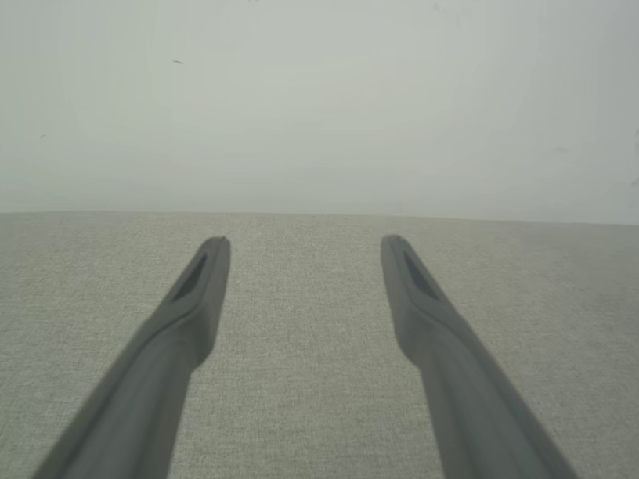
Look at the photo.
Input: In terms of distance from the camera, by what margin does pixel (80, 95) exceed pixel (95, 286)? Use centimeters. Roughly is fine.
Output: About 22 cm.
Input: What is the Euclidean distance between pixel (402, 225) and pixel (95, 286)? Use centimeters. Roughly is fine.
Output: About 33 cm.
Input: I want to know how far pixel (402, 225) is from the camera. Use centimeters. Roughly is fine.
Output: About 47 cm.
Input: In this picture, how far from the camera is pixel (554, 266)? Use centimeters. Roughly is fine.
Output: About 41 cm.
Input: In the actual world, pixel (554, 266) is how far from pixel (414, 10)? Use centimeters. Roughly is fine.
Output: About 40 cm.
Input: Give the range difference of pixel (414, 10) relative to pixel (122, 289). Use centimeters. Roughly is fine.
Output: About 21 cm.
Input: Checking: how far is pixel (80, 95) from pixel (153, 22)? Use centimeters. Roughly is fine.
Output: About 15 cm.
